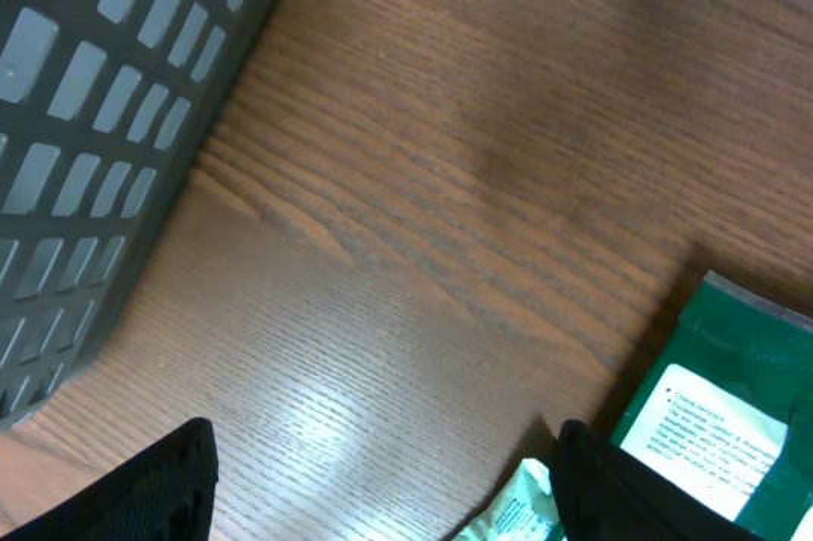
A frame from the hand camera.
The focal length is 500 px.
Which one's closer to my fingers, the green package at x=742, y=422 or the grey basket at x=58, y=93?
The grey basket.

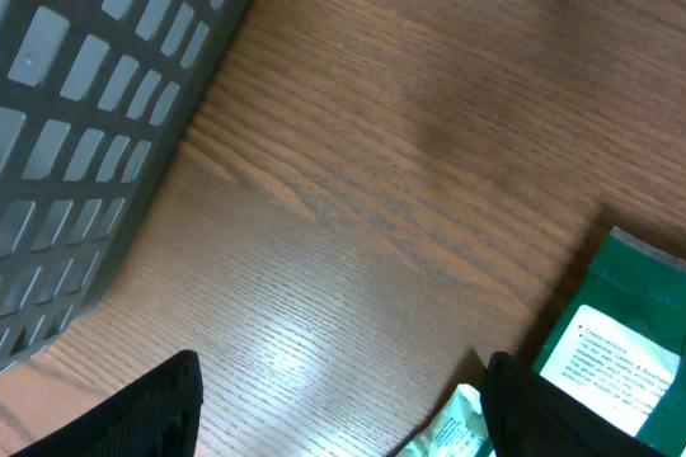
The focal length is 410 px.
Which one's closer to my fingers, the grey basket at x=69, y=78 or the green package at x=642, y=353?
The grey basket.

